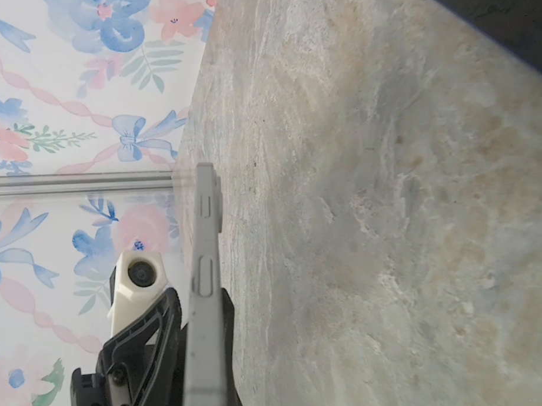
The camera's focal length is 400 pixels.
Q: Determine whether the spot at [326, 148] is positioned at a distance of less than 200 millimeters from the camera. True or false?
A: False.
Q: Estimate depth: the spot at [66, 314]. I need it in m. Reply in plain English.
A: The distance between the lens and the spot at [66, 314] is 0.696 meters.
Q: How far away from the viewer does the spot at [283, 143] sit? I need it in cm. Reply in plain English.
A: The spot at [283, 143] has a depth from the camera of 36.3 centimeters.
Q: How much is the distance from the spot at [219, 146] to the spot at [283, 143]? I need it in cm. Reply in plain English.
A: The actual distance between the spot at [219, 146] and the spot at [283, 143] is close to 19.5 centimeters.
